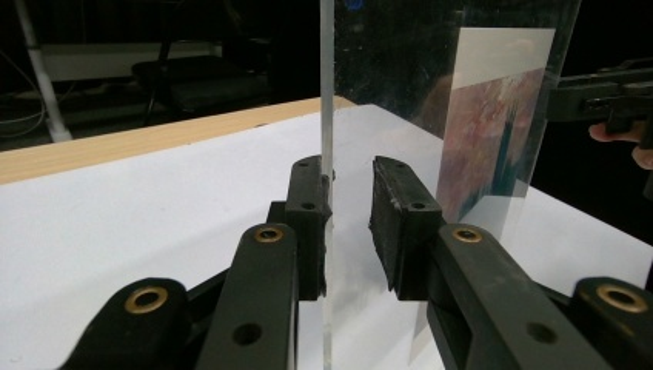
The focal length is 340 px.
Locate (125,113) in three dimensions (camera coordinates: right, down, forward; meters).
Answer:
(-1.041, -0.372, 1.718)

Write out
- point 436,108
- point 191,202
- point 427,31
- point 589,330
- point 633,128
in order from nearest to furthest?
1. point 589,330
2. point 427,31
3. point 436,108
4. point 633,128
5. point 191,202

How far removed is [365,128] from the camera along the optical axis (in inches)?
3.82

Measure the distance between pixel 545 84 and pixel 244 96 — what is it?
3.706ft

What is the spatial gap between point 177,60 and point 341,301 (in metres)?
1.413

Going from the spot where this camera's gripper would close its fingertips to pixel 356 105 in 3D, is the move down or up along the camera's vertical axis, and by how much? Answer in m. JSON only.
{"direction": "up", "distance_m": 0.024}

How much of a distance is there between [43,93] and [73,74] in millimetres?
132

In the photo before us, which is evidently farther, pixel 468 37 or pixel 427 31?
pixel 468 37

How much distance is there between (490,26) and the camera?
157mm

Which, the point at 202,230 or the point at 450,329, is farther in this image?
the point at 202,230

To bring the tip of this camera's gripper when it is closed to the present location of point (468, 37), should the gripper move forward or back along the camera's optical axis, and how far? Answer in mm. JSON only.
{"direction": "forward", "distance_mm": 26}

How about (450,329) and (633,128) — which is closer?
(450,329)

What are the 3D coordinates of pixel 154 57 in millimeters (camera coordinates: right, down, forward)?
(-806, -597, 1556)

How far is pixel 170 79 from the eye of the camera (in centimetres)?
113.6

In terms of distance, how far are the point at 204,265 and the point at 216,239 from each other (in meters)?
0.033

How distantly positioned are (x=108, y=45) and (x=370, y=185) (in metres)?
1.724

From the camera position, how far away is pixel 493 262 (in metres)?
0.065

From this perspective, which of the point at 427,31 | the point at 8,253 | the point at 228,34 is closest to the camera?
the point at 427,31

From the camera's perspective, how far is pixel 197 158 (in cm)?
42.9

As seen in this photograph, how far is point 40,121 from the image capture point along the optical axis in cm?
148.9

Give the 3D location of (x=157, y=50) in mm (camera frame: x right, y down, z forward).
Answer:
(-787, -630, 1548)

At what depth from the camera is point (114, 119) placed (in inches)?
65.09

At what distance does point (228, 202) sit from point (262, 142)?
0.143m

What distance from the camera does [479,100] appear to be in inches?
6.74

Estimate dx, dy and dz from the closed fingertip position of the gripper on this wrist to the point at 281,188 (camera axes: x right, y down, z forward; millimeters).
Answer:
(-66, 2, 300)

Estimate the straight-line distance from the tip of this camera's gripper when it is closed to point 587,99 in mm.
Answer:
218

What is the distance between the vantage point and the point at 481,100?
0.565 feet
